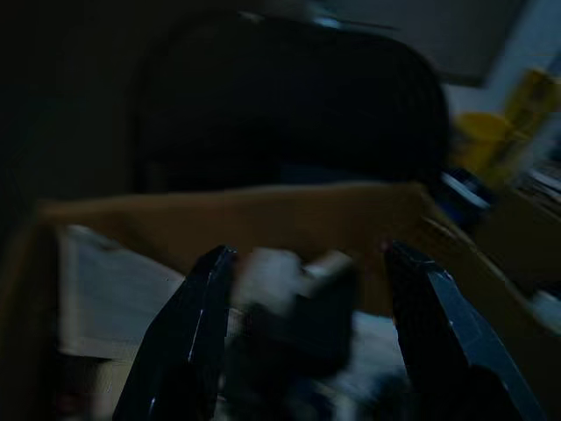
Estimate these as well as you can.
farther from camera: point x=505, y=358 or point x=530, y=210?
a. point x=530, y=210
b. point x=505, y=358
a
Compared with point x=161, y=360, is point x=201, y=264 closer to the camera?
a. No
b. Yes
a
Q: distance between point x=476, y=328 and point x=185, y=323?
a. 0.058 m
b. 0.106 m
a
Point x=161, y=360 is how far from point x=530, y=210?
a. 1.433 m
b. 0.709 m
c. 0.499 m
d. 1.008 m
d
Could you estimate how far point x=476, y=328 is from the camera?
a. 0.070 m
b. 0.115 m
a
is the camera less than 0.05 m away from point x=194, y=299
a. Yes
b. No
b
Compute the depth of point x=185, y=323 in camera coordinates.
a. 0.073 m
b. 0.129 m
a
